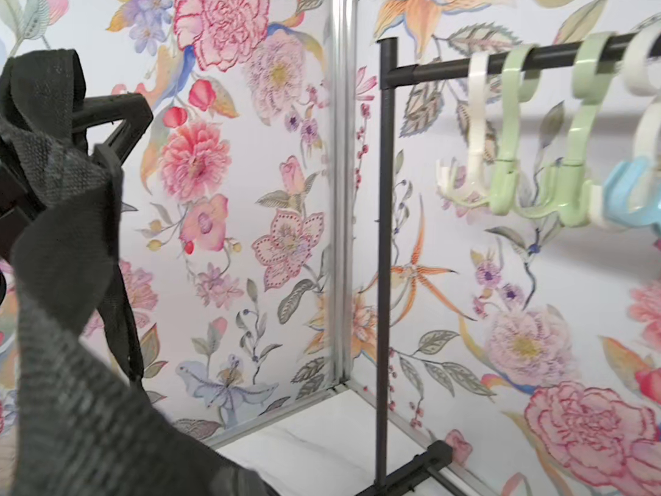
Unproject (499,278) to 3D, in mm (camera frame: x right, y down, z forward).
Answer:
(227, 40, 646)

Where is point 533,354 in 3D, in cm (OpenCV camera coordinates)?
(26.3, 13.6, 62.9)

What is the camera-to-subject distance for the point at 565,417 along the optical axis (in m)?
0.61

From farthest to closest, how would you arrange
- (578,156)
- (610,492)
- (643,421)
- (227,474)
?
1. (610,492)
2. (643,421)
3. (578,156)
4. (227,474)

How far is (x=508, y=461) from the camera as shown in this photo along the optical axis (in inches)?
26.94

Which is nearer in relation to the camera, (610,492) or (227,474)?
(227,474)

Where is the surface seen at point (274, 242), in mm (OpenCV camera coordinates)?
(-112, -11, 773)

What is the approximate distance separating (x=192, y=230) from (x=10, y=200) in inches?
20.39

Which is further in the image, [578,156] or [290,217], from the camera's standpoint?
[290,217]

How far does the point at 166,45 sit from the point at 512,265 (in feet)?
1.87

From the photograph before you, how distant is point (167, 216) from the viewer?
632 millimetres

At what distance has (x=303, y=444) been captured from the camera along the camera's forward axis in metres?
0.74

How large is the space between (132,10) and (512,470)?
0.83 meters

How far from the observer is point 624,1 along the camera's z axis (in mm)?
497

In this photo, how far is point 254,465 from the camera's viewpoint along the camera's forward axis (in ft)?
2.24

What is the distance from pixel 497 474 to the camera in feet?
2.30

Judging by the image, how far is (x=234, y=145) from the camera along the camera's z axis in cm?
67.6

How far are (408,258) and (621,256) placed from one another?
0.29 metres

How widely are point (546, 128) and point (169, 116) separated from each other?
1.644 ft

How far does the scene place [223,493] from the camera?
6.2 cm

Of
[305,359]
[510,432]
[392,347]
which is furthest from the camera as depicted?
[305,359]

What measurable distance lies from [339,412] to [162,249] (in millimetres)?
461

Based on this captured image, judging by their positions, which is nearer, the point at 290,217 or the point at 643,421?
the point at 643,421
